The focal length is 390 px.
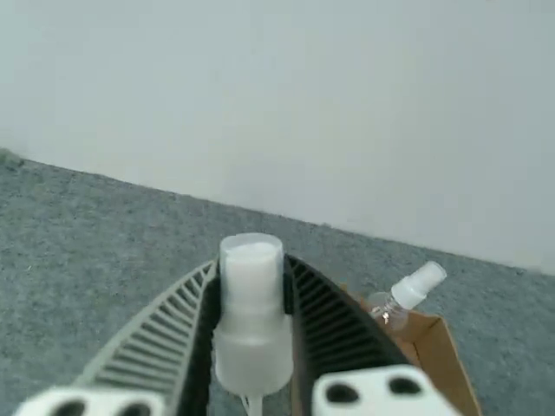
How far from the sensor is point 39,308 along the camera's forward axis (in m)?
0.354

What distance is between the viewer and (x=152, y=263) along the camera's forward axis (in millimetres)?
434

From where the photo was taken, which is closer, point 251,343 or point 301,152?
point 251,343

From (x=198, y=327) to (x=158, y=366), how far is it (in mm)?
15

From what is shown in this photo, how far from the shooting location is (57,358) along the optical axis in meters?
0.326

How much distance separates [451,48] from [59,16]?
46.4cm

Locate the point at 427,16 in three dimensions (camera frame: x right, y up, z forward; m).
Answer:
(0.173, 0.226, 0.456)

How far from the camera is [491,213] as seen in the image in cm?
63.6

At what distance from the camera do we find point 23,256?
394mm

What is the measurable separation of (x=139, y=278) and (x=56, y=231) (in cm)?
10.8

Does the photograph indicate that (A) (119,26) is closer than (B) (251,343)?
No

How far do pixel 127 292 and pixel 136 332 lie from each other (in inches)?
12.94

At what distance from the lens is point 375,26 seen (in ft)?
1.520

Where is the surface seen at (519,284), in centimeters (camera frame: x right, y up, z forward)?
(41.4, -12.5, 67.2)

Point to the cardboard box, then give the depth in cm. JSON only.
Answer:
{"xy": [438, 347], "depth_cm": 44.9}

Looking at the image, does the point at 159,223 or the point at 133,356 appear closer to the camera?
the point at 133,356

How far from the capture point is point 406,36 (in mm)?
470

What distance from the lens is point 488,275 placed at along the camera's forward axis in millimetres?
661
